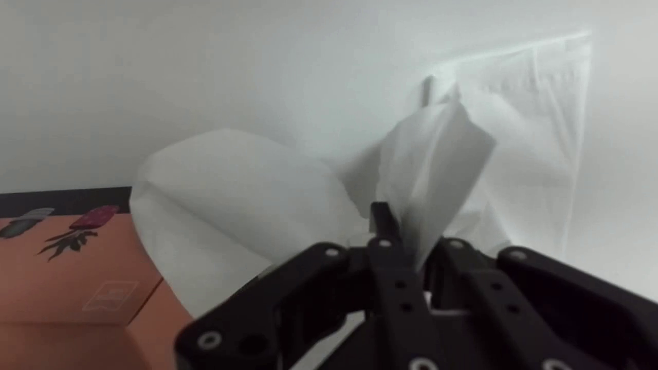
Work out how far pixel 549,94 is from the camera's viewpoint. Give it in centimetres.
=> 21.2
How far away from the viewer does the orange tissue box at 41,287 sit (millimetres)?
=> 181
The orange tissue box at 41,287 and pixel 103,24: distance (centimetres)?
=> 14.9
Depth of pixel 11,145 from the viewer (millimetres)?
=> 271
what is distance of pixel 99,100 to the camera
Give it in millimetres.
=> 245
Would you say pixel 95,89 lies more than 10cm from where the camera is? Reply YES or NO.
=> YES
